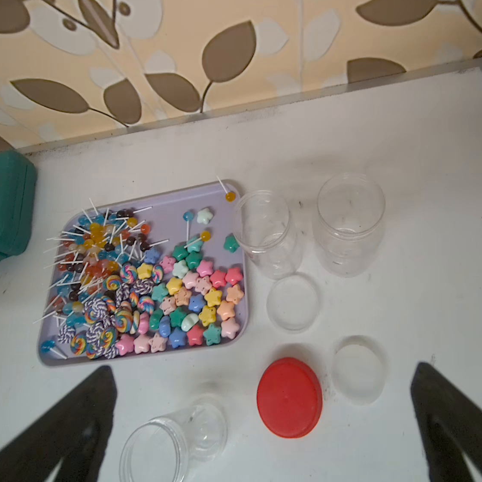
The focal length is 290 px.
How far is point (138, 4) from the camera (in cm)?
40.1
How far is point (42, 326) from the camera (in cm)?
43.0
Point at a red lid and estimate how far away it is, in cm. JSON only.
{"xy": [289, 397], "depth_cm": 30.1}
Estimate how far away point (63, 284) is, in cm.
44.8
